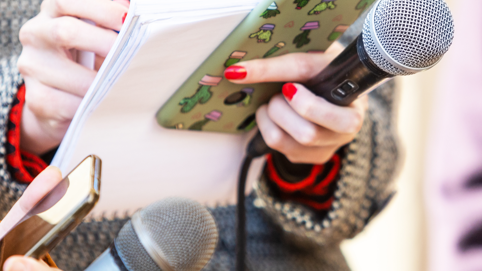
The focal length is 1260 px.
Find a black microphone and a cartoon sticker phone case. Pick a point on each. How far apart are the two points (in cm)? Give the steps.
Black microphone: at (383, 48), depth ≈ 74.9 cm
Cartoon sticker phone case: at (267, 37), depth ≈ 79.8 cm
Gap in the image plane ≈ 7.3 cm
Depth gap = 79.8 − 74.9 = 4.9 cm
Total distance = √(gap in the image plane² + depth gap²) = √(7.3² + 4.9²) = 8.8 cm
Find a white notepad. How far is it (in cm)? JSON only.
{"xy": [138, 101], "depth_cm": 80.6}
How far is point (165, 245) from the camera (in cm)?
68.7
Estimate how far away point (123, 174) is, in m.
0.849
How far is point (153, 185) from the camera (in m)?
0.870
